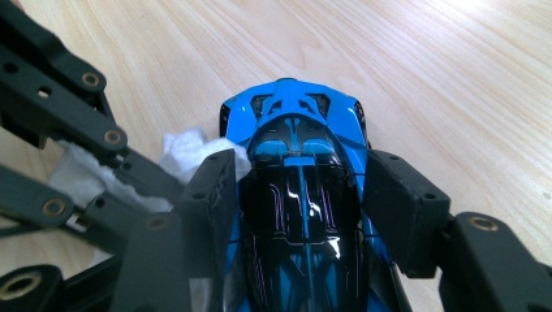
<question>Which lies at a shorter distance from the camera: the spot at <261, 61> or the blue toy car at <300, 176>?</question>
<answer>blue toy car at <300, 176></answer>
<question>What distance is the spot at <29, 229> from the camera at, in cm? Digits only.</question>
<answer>7.9</answer>
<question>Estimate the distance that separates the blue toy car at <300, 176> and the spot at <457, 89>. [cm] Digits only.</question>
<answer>13.1</answer>
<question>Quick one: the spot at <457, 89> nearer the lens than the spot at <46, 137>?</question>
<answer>no</answer>
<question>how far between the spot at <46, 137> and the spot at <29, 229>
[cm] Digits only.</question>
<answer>4.4</answer>
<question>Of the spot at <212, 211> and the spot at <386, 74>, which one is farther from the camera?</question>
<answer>spot at <386, 74></answer>
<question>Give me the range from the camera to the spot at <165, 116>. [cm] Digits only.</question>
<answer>15.8</answer>
